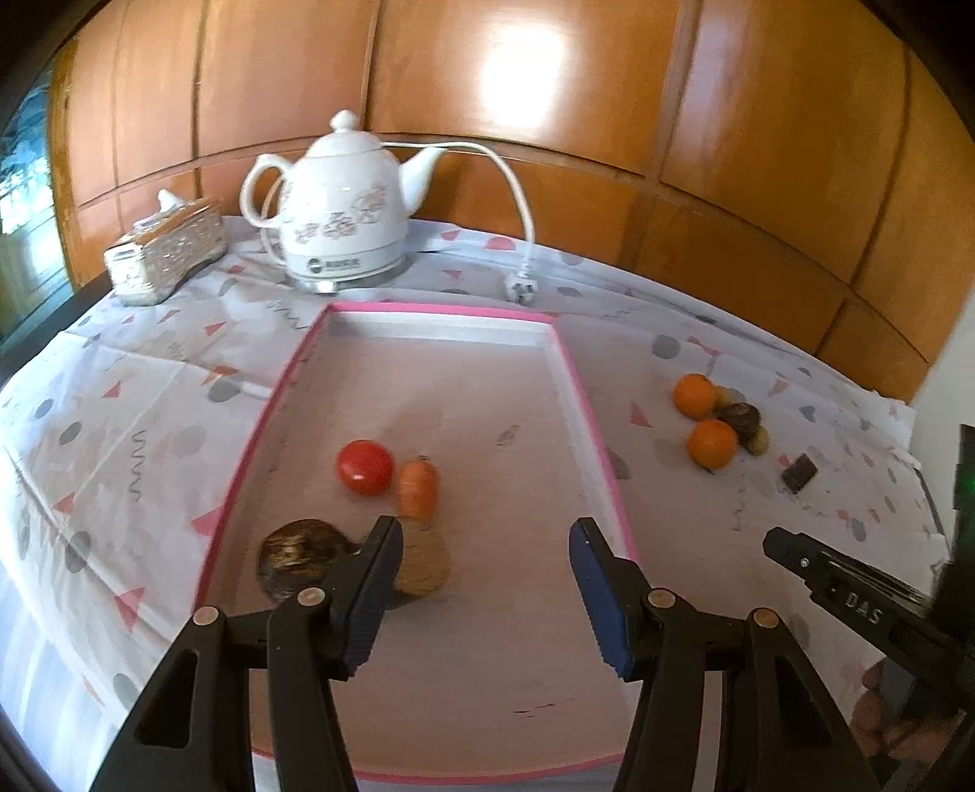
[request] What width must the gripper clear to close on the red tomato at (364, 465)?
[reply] About 1.2 in.
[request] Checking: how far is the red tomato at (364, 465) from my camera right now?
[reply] About 7.0 in.
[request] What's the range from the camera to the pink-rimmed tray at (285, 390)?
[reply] About 8.2 in.
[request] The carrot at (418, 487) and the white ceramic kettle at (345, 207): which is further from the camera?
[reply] The white ceramic kettle.
